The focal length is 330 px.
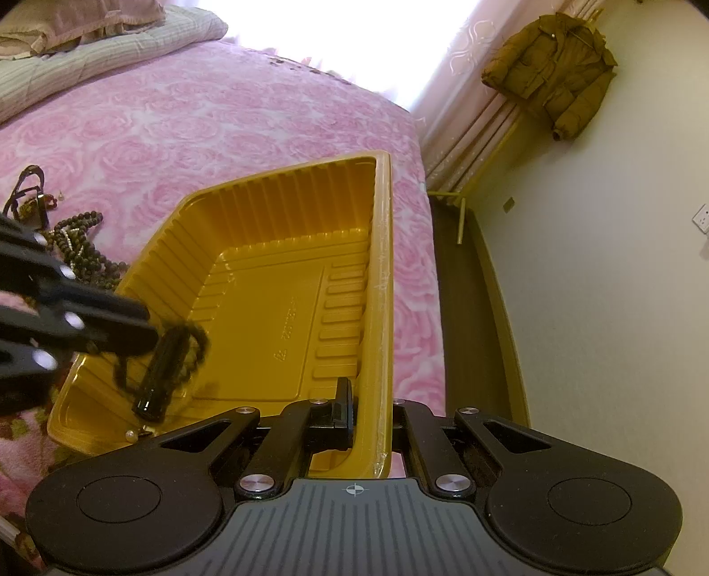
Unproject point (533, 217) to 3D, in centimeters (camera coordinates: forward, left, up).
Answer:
(153.3, -92.5, 37.7)

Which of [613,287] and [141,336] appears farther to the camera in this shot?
[613,287]

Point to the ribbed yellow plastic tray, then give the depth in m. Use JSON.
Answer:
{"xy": [283, 282], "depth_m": 0.268}

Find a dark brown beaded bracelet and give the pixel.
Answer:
[194, 350]

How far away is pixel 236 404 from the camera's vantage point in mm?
193

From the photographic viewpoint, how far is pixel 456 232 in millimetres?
1943

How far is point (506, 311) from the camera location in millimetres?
1500

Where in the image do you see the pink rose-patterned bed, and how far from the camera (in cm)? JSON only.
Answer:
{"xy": [176, 113], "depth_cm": 50.1}

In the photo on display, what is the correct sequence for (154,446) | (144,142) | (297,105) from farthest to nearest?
(297,105)
(144,142)
(154,446)

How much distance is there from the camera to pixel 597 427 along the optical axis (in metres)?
0.804

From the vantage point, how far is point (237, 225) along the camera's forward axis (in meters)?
0.311

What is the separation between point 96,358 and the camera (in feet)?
0.555

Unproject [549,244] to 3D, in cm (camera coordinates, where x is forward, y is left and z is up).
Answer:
(135.7, -90.5, 21.1)

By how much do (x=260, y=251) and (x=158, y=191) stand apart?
0.574 feet

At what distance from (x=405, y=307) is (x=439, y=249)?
55.78 inches

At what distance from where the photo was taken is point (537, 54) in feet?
3.946

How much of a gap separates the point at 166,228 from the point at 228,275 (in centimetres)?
7.4

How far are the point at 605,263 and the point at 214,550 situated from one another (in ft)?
4.541

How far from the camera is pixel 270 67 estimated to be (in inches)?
36.05

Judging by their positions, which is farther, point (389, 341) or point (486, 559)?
point (389, 341)

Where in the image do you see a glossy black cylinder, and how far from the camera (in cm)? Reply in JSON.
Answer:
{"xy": [159, 376], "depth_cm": 20.0}
